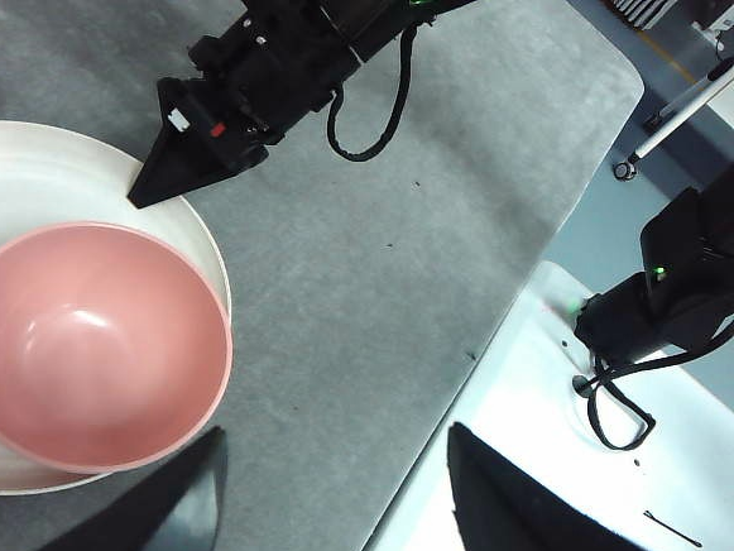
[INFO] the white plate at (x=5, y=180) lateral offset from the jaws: 18.3 cm to the left
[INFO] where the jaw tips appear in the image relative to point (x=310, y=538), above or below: above
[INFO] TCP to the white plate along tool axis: 21.4 cm
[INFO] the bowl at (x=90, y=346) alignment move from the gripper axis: 13.2 cm to the left, 5.6 cm down
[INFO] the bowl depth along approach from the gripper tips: 17.1 cm
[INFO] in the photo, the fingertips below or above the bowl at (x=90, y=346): below
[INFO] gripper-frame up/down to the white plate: 2.4 cm up
